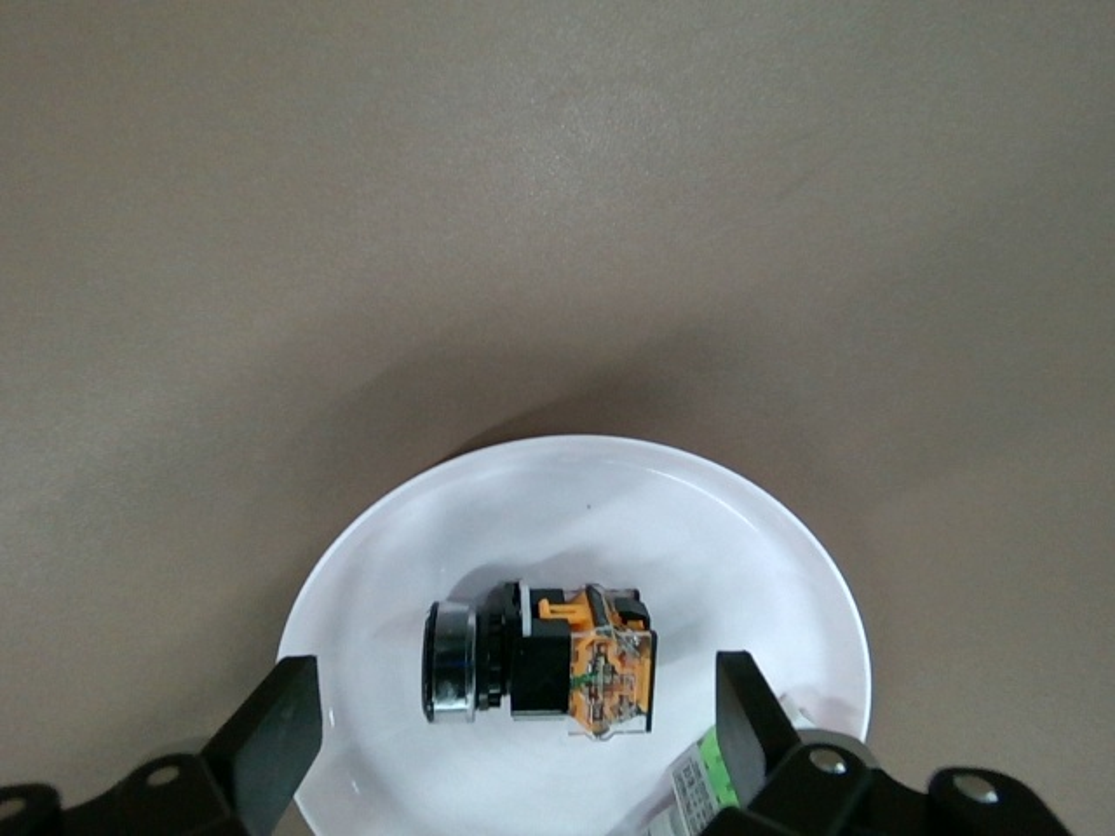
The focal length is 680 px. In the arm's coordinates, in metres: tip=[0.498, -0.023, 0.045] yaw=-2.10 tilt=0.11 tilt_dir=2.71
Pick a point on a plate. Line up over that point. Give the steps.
Plate: pixel (567, 512)
Where the gripper would land: (522, 583)
Error right in the picture ≈ 0.013 m
Error up in the picture ≈ 0.021 m
Picture right, in the arm's axes = (cos(yaw), sin(yaw)) = (cos(-2.10), sin(-2.10)) = (-0.505, -0.863)
Picture up, in the arm's axes = (-sin(yaw), cos(yaw)) = (0.863, -0.505)
Move = error right × picture right + error up × picture up = 0.013 × (-0.505, -0.863) + 0.021 × (0.863, -0.505) = (0.012, -0.022) m
New position = tip + move = (0.498, -0.023) + (0.012, -0.022) = (0.510, -0.045) m
Length of the move = √(0.012² + (-0.022)²) = 0.025 m
Lined up before the move (within 0.02 m)? 0.025 ≥ 0.02, so no
